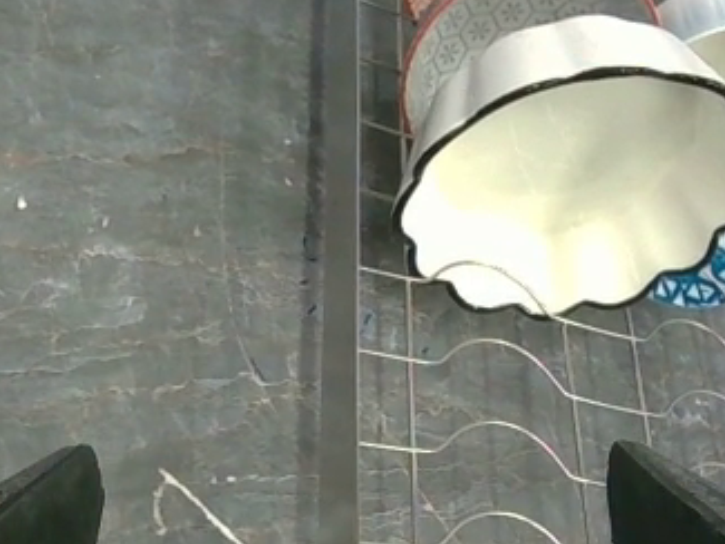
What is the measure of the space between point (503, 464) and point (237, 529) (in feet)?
0.440

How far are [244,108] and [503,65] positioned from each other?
0.544 feet

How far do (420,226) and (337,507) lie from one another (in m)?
0.116

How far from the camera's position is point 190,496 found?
12.76 inches

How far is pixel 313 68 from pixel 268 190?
0.296 ft

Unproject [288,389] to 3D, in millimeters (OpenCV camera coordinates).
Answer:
(-31, 50, 367)

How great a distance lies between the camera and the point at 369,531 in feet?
1.148

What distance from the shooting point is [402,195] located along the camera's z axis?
32.7 cm

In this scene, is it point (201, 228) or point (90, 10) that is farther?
point (90, 10)

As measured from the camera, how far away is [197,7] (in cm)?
44.9

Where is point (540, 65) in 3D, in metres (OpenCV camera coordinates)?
(0.059, -0.068, 0.294)

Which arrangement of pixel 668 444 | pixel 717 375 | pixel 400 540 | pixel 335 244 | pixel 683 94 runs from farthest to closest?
pixel 717 375 > pixel 668 444 > pixel 335 244 > pixel 400 540 > pixel 683 94

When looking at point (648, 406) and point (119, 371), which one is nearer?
point (119, 371)

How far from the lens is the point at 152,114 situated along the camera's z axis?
0.404 meters

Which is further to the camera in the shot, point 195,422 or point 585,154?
point 585,154

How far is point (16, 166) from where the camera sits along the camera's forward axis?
1.178ft

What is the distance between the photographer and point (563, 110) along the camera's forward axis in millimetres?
347

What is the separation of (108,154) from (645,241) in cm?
23.6

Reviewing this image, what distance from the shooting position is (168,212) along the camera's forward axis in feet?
1.252

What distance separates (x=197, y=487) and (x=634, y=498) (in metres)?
0.228

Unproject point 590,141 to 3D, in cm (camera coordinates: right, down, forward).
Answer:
(9.3, -5.3, 36.3)

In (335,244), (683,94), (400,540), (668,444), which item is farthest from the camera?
(668,444)

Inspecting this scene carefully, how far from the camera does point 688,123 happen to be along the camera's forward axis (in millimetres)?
340
